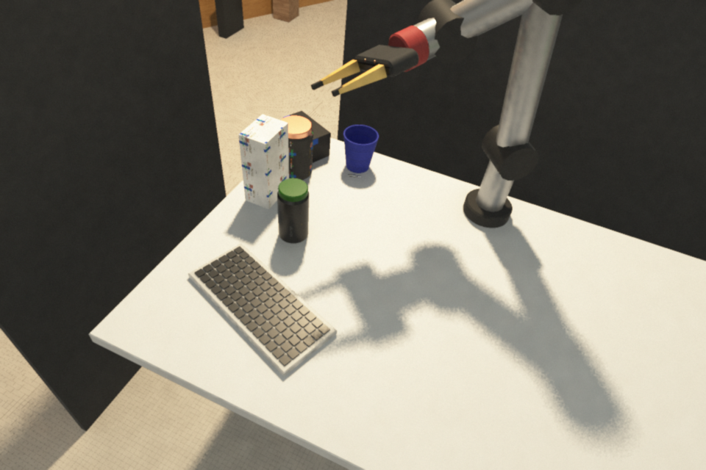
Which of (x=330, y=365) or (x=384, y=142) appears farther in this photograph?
(x=384, y=142)

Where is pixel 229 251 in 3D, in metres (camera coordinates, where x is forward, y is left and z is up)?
(1.006, 0.263, -0.035)

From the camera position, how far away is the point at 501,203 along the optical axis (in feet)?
3.683

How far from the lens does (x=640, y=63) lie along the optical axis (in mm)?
1223

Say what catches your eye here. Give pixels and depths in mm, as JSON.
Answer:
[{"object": "cup", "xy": [359, 152], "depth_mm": 1192}]

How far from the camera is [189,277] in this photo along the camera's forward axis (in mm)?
964

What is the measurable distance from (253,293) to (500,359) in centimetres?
49.3

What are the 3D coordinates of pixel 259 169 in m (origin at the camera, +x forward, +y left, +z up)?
(1.050, 0.208, 0.146)

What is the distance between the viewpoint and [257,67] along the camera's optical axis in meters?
3.156

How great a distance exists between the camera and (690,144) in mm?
1298

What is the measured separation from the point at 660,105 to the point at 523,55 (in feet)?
2.141

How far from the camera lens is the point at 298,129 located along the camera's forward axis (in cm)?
111.7

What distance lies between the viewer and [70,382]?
131.3 cm

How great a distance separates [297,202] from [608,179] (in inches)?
40.48

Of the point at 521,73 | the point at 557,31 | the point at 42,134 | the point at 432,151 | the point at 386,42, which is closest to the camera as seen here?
the point at 557,31

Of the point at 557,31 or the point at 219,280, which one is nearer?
the point at 557,31

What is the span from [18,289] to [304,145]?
2.338ft

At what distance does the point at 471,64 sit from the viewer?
140.1cm
